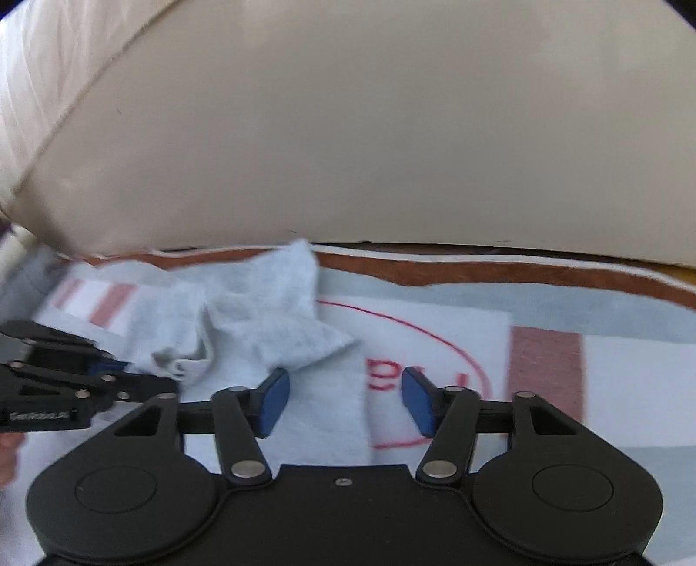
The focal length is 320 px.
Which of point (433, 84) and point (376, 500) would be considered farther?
point (433, 84)

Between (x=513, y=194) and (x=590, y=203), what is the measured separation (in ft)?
0.19

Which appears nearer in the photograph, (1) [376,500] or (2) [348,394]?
(1) [376,500]

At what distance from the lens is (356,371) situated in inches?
7.24

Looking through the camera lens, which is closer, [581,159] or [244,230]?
[581,159]

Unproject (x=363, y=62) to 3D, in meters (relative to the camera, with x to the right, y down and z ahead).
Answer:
(0.012, -0.137, 0.150)

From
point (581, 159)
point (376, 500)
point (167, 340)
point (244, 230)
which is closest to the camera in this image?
point (376, 500)

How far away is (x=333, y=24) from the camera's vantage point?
13.4 centimetres

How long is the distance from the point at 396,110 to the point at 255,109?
98 mm

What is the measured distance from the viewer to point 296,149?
8.27 inches

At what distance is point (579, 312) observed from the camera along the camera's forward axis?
0.549 feet

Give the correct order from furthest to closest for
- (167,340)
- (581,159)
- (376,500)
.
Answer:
1. (167,340)
2. (581,159)
3. (376,500)

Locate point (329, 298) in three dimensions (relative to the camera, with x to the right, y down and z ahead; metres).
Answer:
(-0.009, -0.001, 0.229)

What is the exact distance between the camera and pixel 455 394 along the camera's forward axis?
90 millimetres

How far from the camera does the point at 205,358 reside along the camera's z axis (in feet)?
0.60

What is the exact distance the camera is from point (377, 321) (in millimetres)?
204

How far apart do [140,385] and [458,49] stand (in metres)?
0.28

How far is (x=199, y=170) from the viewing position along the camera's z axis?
24.5 centimetres

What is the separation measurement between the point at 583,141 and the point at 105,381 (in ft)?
1.07

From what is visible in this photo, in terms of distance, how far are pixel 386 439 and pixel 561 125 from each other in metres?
0.20

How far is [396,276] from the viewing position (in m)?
0.23

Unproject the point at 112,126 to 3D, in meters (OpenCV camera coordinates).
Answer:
(-0.225, -0.170, 0.223)
